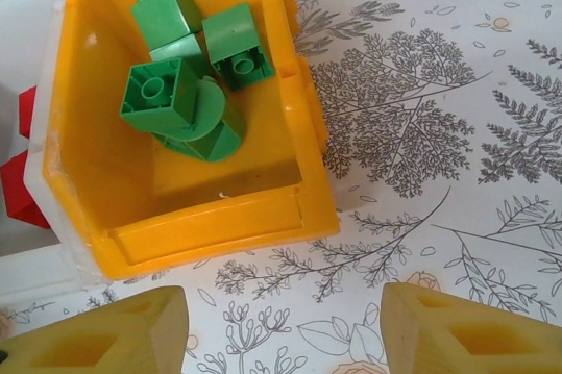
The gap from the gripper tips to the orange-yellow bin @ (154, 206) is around 166 millimeters.
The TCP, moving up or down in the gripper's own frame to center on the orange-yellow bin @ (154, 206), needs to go 61 millimeters down.
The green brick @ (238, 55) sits 176 millimeters from the gripper's fingertips.
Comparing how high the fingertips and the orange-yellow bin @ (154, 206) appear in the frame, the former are lower.
